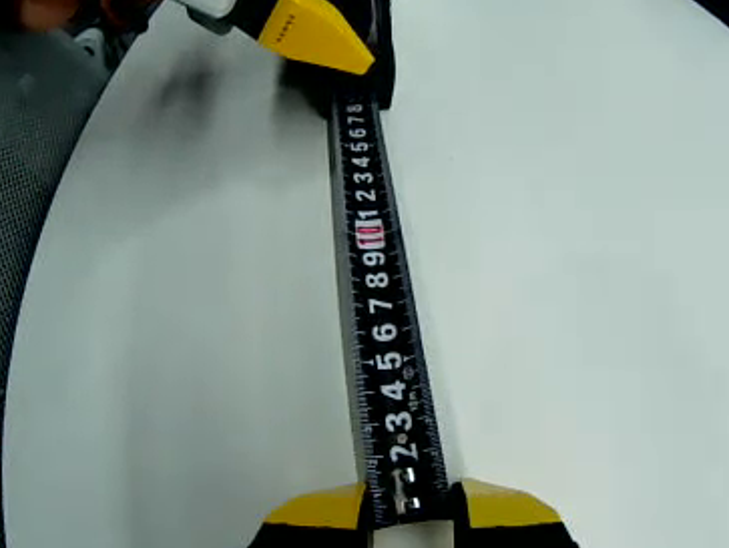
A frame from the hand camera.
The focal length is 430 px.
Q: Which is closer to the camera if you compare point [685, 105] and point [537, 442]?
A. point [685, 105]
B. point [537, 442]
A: B
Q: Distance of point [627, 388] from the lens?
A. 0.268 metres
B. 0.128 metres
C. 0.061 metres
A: B
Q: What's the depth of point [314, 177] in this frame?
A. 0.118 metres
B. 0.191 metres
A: B
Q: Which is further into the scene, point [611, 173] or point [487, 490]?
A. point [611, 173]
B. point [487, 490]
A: A
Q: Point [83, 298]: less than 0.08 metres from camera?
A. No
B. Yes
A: A
